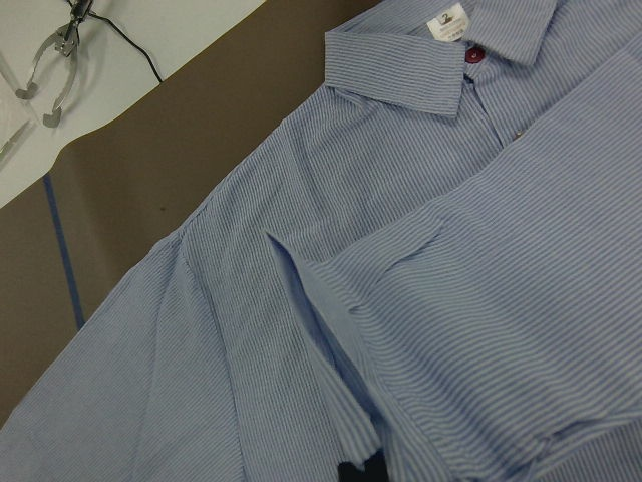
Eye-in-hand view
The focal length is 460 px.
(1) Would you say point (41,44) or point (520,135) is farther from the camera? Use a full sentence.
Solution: Between point (41,44) and point (520,135), the more distant from the lens is point (41,44).
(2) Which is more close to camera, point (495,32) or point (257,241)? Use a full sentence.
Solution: Looking at point (495,32) and point (257,241), the camera sits closer to point (495,32).
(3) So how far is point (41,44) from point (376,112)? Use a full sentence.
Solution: The segment joining point (41,44) and point (376,112) has a length of 60.3 cm.
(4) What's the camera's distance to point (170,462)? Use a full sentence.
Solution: Relative to the camera, point (170,462) sits at a depth of 35.8 cm.
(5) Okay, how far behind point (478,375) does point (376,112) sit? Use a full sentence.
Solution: The difference in camera distance, point (376,112) minus point (478,375), is 11.7 cm.
